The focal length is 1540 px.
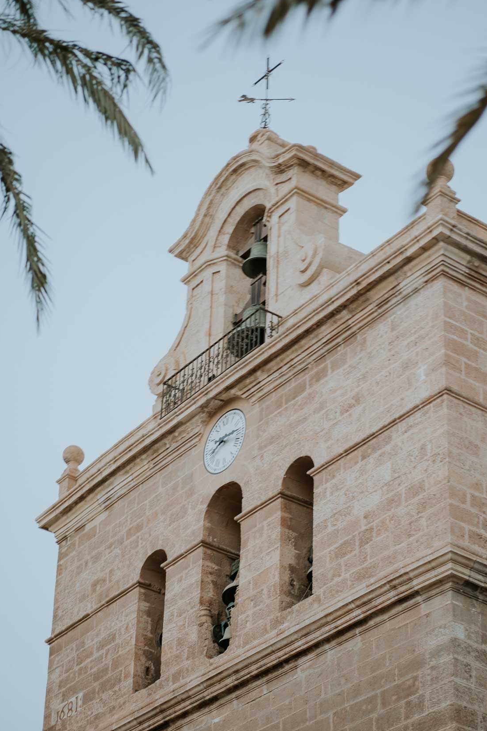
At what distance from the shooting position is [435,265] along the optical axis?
54.4ft

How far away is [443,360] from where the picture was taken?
52.5 ft

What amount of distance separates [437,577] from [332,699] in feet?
6.02

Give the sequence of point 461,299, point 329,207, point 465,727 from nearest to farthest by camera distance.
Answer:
point 465,727
point 461,299
point 329,207

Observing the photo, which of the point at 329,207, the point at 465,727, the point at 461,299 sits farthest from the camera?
the point at 329,207

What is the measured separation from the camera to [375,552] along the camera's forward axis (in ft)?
51.8

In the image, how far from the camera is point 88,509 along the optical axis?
21.6 meters

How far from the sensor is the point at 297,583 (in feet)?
56.5

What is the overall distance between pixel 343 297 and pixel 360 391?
1.18 m

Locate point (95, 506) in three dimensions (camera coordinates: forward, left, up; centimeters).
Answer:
(2135, 205, -195)

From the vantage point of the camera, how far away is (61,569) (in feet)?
71.6

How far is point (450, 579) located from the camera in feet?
47.9

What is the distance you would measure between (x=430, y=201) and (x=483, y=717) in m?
5.60

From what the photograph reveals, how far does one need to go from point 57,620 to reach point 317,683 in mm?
6606

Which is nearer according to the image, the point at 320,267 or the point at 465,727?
the point at 465,727

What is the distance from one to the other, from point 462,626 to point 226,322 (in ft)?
25.1

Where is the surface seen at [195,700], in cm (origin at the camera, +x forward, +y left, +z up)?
(1741, 55, -379)

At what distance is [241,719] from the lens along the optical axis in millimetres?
16600

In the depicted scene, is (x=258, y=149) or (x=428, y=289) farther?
(x=258, y=149)

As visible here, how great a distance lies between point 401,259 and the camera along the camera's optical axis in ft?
55.3

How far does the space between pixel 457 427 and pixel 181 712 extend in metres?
4.80

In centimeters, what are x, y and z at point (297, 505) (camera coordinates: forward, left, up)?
(1770, -63, -161)
